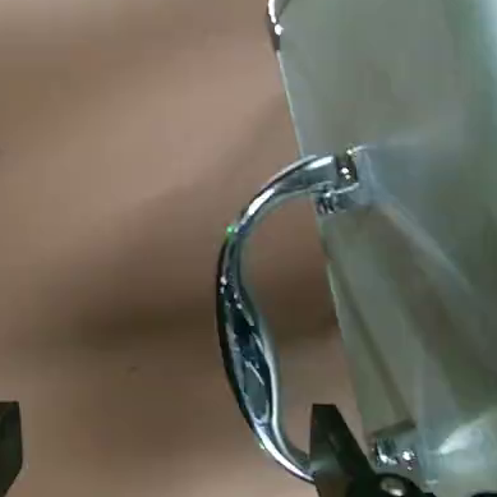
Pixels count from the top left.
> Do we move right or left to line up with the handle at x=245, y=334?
right
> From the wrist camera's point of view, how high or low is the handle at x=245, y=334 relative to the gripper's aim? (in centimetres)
up 2.0
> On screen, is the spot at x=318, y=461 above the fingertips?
no
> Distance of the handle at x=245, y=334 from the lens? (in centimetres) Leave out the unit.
17.2
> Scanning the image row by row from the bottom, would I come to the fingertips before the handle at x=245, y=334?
yes
